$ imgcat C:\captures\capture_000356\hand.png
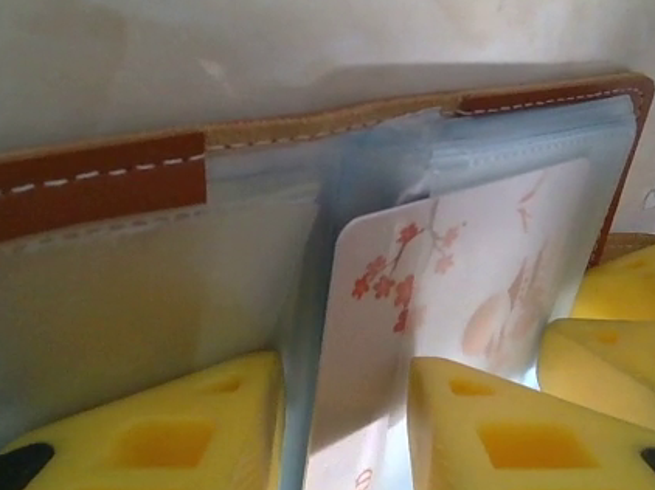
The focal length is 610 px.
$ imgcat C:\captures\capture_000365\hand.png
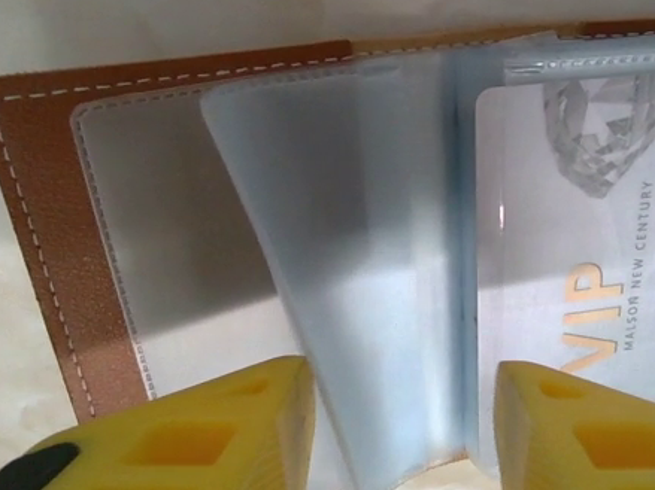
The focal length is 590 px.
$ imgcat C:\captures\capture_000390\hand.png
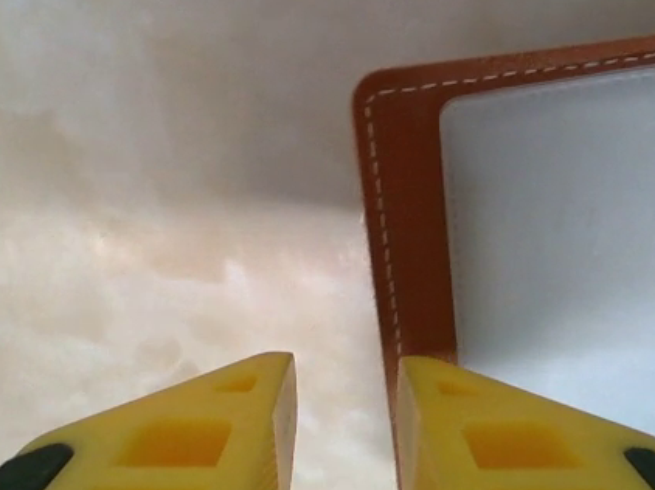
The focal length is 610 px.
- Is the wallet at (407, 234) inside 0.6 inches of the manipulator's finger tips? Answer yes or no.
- no
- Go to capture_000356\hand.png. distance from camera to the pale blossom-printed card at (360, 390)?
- I'd say 3.5 inches.
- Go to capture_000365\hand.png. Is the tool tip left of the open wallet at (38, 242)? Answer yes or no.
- no
